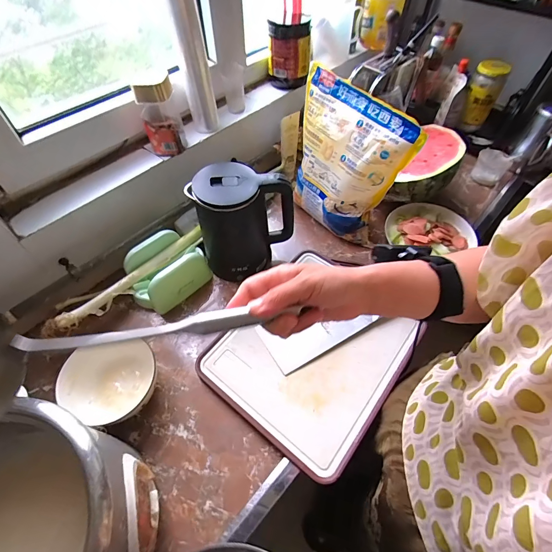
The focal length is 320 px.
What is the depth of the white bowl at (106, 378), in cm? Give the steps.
Opposite edges: (55, 382), (155, 382)
Physical size ≈ 17.4 cm
Size in pixels = 155 - 55 = 100 px
Depth = focal length · physical size / size in pixels = 320 · 17.4 / 100 = 55.7 cm
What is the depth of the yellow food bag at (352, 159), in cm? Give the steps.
Opposite edges: (379, 99), (310, 216)
Physical size ≈ 29.2 cm
Size in pixels = √((379 - 310)² + (216 - 99)²) = 136 px
Depth = focal length · physical size / size in pixels = 320 · 29.2 / 136 = 68.7 cm
